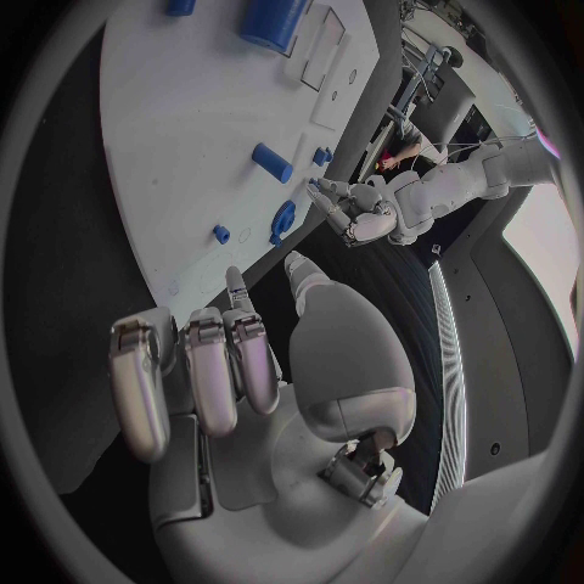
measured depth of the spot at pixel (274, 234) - 30.0 cm
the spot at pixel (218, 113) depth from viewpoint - 8.0 cm
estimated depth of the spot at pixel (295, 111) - 14.0 cm
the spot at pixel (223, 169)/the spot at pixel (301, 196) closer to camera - The spot at pixel (223, 169)
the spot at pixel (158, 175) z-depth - 7.2 cm
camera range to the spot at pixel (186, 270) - 15.8 cm
